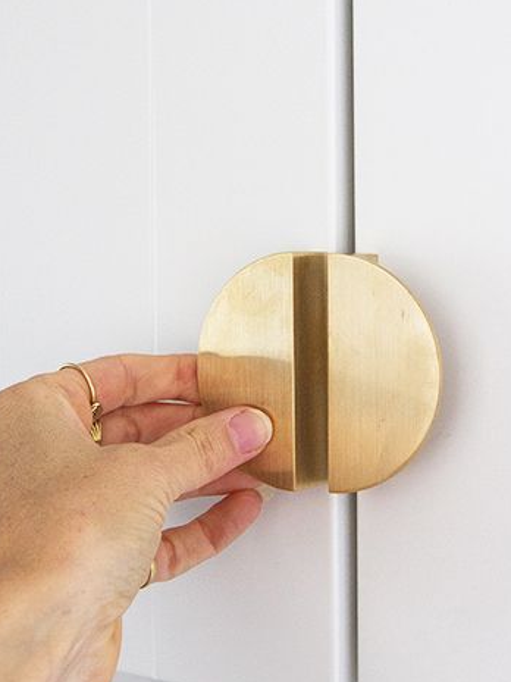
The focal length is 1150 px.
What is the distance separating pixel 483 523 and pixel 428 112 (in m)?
0.19

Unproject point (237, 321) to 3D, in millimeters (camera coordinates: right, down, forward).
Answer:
(-9, -9, 538)

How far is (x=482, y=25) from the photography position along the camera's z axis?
499mm

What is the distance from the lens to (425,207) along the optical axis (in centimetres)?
52

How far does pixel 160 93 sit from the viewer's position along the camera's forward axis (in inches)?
23.1

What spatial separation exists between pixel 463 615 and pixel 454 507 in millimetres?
49

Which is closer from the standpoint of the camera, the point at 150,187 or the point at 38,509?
the point at 38,509

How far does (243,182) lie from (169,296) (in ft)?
0.24

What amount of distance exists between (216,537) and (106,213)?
0.59 ft

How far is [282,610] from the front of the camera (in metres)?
0.57

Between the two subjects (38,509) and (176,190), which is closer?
(38,509)

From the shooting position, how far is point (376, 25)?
20.7 inches

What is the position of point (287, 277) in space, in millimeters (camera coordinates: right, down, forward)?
(14, -29, 521)

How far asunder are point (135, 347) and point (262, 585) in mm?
139

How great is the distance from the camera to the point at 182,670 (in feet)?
1.96

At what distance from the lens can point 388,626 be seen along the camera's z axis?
1.78 ft

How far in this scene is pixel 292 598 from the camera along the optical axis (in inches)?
22.1

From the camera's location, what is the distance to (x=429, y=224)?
1.70 ft

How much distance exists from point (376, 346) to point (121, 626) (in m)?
0.21

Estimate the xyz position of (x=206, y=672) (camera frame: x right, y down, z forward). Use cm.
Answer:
(-3, 17, 59)
